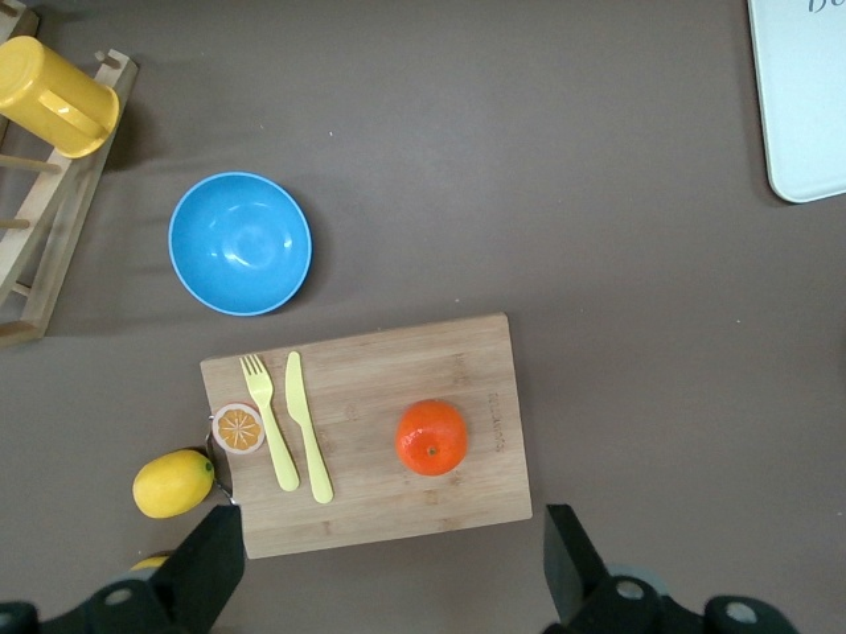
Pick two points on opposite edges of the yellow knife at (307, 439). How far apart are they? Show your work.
Real size ~ 16.5 cm
Opposite edges: (288, 359), (323, 501)
Apparent size = sqrt((323 - 288)**2 + (501 - 359)**2) = 146 px
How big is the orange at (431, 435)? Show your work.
Real size ~ 7.3 cm
Opposite edges: (431, 400), (431, 474)
Apparent size = 474 - 400 = 74 px
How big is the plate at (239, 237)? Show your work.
Real size ~ 13.4 cm
Opposite edges: (240, 172), (240, 315)
Apparent size = 315 - 172 = 143 px
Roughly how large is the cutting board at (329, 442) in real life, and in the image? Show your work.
Real size ~ 32.2 cm
Opposite edges: (227, 457), (519, 416)
Apparent size = sqrt((519 - 227)**2 + (457 - 416)**2) = 295 px
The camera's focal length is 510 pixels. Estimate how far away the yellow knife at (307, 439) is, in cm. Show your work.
Distance from the camera = focal length * real size / apparent size = 510 * 16.5 / 146 = 57.6 cm
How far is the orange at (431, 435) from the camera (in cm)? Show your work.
Distance from the camera = focal length * real size / apparent size = 510 * 7.3 / 74 = 50.3 cm
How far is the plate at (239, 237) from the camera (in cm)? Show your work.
Distance from the camera = focal length * real size / apparent size = 510 * 13.4 / 143 = 47.8 cm
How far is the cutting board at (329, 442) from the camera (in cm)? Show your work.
Distance from the camera = focal length * real size / apparent size = 510 * 32.2 / 295 = 55.7 cm
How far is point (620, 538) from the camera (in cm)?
59.8
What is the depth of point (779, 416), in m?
0.574
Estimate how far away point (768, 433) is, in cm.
57.8
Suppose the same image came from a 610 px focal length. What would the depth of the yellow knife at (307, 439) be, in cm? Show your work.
Distance from the camera = focal length * real size / apparent size = 610 * 16.5 / 146 = 68.9 cm
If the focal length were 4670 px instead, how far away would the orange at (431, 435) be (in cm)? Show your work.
Distance from the camera = focal length * real size / apparent size = 4670 * 7.3 / 74 = 460.7 cm
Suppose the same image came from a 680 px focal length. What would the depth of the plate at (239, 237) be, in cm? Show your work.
Distance from the camera = focal length * real size / apparent size = 680 * 13.4 / 143 = 63.7 cm
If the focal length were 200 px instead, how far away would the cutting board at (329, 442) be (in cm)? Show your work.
Distance from the camera = focal length * real size / apparent size = 200 * 32.2 / 295 = 21.8 cm
